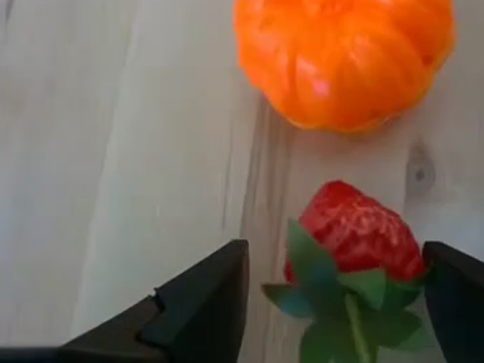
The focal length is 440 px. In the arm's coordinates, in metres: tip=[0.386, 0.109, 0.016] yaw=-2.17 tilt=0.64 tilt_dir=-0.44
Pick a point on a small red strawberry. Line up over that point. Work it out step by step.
Small red strawberry: at (358, 233)
Spot straight below the gripper: (336, 259)
Offset right in the picture ≈ 0.005 m
Offset up in the picture ≈ 0.003 m
Picture right, in the arm's axes = (cos(yaw), sin(yaw)) = (cos(-2.17), sin(-2.17)) = (-0.564, -0.826)
Picture up, in the arm's axes = (-sin(yaw), cos(yaw)) = (0.826, -0.564)
Move = offset right × picture right + offset up × picture up = 0.005 × (-0.564, -0.826) + 0.003 × (0.826, -0.564) = (0.000, -0.006) m
Target = tip + move = (0.386, 0.109) + (0.000, -0.006) = (0.386, 0.103) m
Length of the move = √(0.000² + (-0.006)²) = 0.006 m
Lined up before moving (within 0.02 m)? 0.006 < 0.02, so yes
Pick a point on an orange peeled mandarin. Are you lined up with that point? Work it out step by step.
Orange peeled mandarin: at (343, 25)
Spot straight below the gripper: (336, 259)
Offset right in the picture ≈ 0.004 m
Offset up in the picture ≈ 0.045 m
Picture right, in the arm's axes = (cos(yaw), sin(yaw)) = (cos(-2.17), sin(-2.17)) = (-0.564, -0.826)
Picture up, in the arm's axes = (-sin(yaw), cos(yaw)) = (0.826, -0.564)
Move = offset right × picture right + offset up × picture up = 0.004 × (-0.564, -0.826) + 0.045 × (0.826, -0.564) = (0.035, -0.029) m
Target = tip + move = (0.386, 0.109) + (0.035, -0.029) = (0.421, 0.080) m
Length of the move = √(0.035² + (-0.029)²) = 0.045 m
Lined up (within 0.02 m)? 0.045 ≥ 0.02, so no
